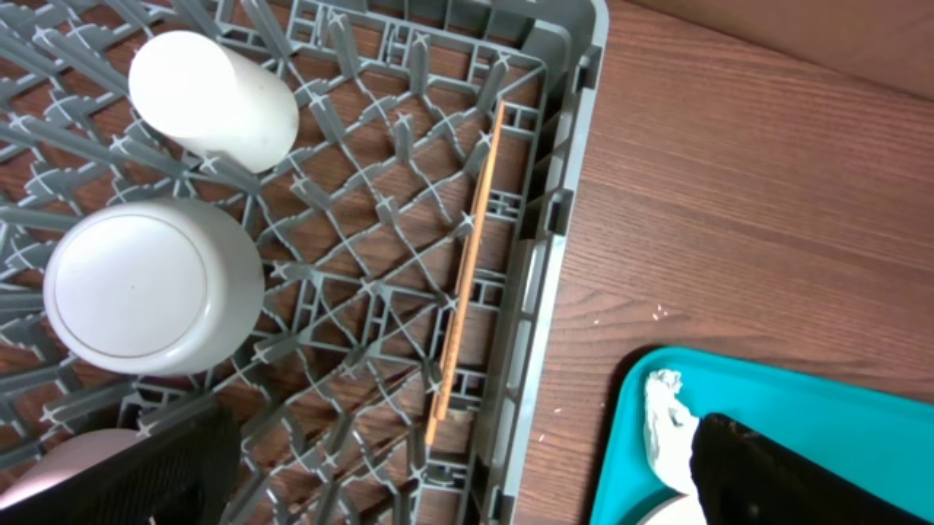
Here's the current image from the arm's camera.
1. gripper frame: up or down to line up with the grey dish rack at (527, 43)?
Up
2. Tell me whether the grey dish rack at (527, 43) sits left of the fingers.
No
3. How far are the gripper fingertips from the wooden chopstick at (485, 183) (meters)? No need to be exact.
Around 0.25 meters
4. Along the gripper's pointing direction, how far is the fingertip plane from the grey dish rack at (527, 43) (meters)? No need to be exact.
Around 0.33 meters
